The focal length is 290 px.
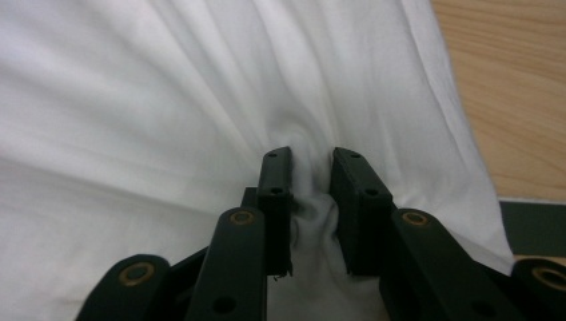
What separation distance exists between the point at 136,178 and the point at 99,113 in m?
0.036

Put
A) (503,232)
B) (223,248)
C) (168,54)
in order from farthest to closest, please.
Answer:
(168,54)
(503,232)
(223,248)

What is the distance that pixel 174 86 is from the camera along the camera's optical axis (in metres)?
0.122

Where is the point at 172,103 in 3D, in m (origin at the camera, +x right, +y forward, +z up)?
(-0.045, 0.119, 0.023)

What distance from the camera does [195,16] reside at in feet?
0.444

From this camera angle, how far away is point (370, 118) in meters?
0.114

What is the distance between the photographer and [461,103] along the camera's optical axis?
12.4cm

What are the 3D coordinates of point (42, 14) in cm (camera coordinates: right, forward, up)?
(-11.5, 13.8, 7.0)

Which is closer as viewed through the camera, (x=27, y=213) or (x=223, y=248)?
(x=223, y=248)

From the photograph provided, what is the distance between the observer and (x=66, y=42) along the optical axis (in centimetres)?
13.4

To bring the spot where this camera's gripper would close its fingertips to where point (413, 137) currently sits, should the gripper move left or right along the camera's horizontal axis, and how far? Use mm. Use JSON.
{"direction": "right", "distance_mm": 41}

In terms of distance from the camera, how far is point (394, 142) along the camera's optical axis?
110 millimetres

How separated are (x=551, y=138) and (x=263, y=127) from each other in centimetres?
12.9

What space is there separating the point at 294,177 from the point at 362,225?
3.6 cm

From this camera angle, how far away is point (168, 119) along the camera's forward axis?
116 millimetres

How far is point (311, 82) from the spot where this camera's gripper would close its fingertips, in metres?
0.040

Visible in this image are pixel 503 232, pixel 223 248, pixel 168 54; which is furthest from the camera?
pixel 168 54

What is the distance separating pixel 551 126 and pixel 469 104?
39 millimetres

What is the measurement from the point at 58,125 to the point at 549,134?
211 millimetres

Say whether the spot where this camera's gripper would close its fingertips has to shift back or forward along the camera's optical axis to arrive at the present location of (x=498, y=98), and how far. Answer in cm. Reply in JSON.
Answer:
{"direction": "forward", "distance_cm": 2.2}

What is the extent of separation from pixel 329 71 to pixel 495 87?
0.082m

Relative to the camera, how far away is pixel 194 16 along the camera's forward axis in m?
0.135

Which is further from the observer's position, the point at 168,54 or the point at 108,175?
the point at 168,54

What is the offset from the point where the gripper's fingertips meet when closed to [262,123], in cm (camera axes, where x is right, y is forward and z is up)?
(-1.7, 0.2, 2.1)

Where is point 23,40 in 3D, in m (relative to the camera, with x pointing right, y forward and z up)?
(-0.119, 0.133, 0.055)

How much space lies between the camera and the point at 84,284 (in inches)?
3.71

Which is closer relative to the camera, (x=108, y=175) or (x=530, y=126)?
(x=108, y=175)
